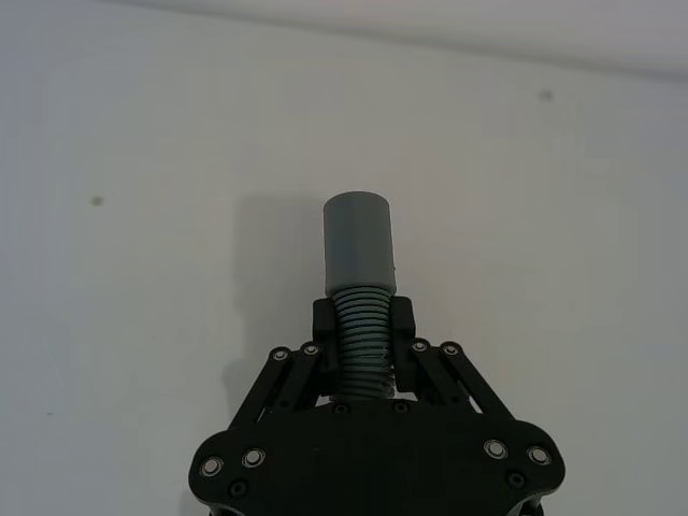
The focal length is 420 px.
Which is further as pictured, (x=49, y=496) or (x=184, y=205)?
(x=184, y=205)

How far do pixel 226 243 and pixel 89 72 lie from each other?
147 millimetres

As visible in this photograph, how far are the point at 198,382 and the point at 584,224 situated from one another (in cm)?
19.1

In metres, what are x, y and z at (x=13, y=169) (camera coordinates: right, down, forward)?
(-0.169, -0.045, 0.213)

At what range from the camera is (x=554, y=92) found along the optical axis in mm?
245

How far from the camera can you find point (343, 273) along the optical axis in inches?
6.56

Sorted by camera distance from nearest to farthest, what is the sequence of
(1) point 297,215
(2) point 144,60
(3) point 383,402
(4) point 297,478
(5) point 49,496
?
(4) point 297,478 → (3) point 383,402 → (5) point 49,496 → (1) point 297,215 → (2) point 144,60

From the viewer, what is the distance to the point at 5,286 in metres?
0.184

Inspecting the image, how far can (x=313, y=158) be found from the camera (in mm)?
220

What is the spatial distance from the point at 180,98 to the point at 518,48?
20.7 centimetres

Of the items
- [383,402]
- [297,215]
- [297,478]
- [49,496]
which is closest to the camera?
[297,478]

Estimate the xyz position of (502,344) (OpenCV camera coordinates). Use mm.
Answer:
(67, 37, 181)

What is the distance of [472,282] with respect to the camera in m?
0.191

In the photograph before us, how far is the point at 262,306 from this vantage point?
0.601 ft

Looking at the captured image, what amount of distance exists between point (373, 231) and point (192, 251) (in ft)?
0.279

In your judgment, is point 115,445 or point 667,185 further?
point 667,185

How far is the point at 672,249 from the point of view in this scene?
0.204 meters

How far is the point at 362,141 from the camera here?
22.6 cm

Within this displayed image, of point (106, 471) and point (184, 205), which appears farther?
point (184, 205)

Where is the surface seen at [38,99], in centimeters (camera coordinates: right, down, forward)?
(-17.2, -8.9, 23.3)

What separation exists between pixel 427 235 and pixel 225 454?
132 mm

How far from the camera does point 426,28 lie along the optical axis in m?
0.268

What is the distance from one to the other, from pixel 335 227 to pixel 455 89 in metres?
0.129
